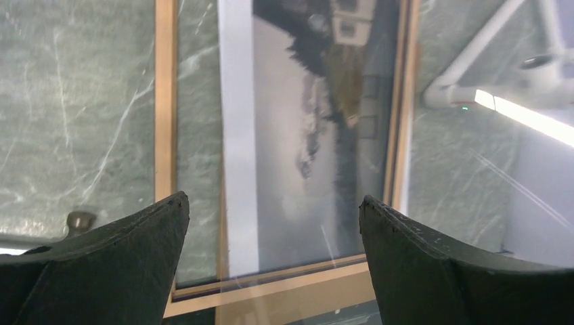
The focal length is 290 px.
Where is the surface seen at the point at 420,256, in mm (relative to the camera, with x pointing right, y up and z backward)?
(38, -26, -81)

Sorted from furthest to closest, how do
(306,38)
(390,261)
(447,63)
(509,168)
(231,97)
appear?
(509,168) > (447,63) > (306,38) > (231,97) > (390,261)

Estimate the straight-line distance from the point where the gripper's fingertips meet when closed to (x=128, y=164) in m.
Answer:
0.202

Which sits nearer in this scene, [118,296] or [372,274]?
[118,296]

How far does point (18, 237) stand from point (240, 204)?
0.203 m

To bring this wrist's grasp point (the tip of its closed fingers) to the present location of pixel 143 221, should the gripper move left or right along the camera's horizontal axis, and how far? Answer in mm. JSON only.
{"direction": "left", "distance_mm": 44}

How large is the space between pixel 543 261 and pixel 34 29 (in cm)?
92.8

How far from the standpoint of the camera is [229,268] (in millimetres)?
347

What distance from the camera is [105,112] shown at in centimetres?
26.9

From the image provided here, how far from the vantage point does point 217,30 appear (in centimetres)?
30.4

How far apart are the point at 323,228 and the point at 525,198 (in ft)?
1.866

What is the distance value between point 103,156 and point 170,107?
0.077 m

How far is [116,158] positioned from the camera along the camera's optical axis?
279 mm

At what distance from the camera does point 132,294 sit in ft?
0.308

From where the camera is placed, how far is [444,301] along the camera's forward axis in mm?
69

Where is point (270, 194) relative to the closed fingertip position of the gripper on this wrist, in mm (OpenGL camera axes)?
(-13, -20, -210)

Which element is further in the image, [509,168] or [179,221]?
[509,168]

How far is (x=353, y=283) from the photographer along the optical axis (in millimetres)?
448

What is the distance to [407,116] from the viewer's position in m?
0.450

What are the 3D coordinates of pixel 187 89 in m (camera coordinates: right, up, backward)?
(-0.101, 0.077, -0.300)

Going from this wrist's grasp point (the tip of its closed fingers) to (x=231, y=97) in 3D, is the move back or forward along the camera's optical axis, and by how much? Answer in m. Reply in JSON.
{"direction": "forward", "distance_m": 0.169}

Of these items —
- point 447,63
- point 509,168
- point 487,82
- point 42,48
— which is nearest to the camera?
point 42,48

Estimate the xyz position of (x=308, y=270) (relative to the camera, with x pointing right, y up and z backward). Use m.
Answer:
(0.031, -0.147, -0.404)

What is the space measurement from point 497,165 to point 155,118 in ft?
2.159

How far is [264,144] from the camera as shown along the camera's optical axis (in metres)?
0.345

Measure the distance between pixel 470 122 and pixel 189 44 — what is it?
504 mm

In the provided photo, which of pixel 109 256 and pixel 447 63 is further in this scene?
pixel 447 63
